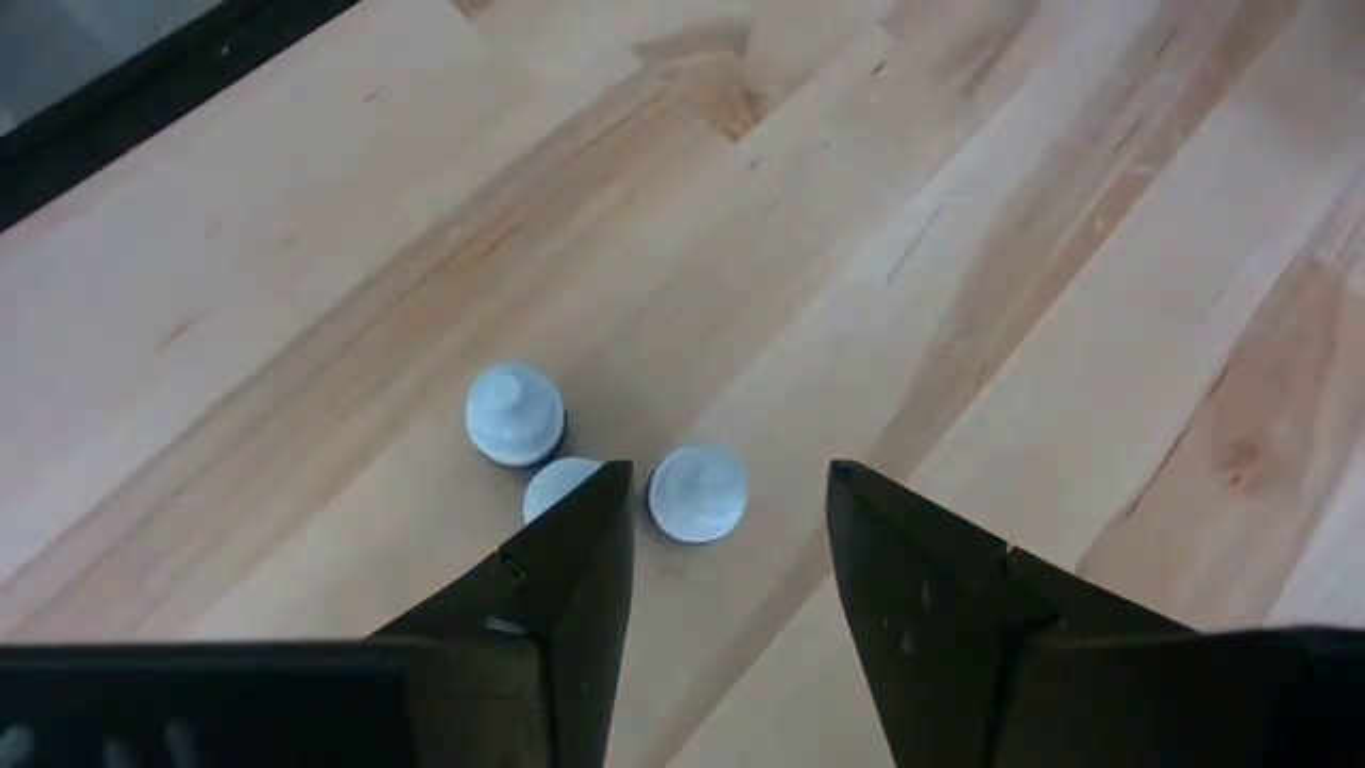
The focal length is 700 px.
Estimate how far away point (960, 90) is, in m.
0.20
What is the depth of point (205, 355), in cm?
15.4
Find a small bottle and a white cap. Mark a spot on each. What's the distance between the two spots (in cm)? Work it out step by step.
Small bottle: pixel (561, 470), depth ~ 12.4 cm
White cap: pixel (698, 483), depth ~ 12.0 cm
Difference in the image plane ~ 2.4 cm
Depth difference = 12.4 - 12.0 = 0.4 cm
Total distance = sqrt(difference in the image plane**2 + depth difference**2) = sqrt(2.4**2 + 0.4**2) = 2.4 cm
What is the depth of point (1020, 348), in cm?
17.9
